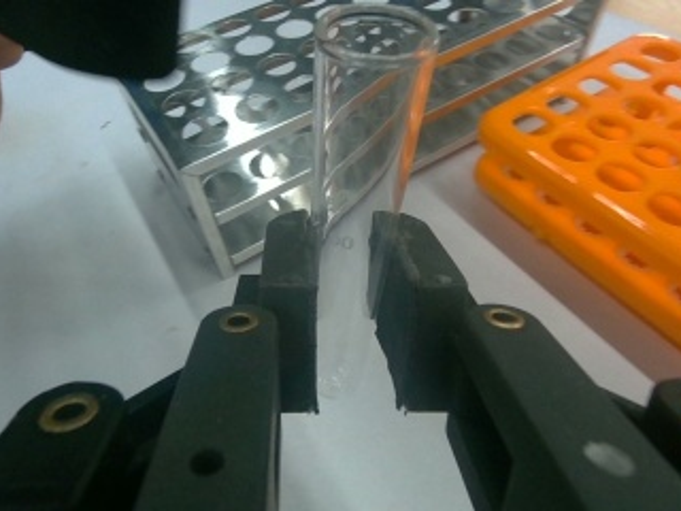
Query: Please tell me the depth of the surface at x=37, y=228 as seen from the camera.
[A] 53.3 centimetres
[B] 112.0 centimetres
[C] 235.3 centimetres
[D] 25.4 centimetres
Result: D
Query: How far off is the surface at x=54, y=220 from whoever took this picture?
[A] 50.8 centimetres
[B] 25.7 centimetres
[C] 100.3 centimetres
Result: B
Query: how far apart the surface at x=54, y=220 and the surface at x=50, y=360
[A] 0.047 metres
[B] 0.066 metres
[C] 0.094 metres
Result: C
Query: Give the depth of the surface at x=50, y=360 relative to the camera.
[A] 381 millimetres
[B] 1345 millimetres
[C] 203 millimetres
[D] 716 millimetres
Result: C
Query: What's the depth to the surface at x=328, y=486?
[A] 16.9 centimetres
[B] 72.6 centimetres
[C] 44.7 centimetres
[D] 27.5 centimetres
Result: A
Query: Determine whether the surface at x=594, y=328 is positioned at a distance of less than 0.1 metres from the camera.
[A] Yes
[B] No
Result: B
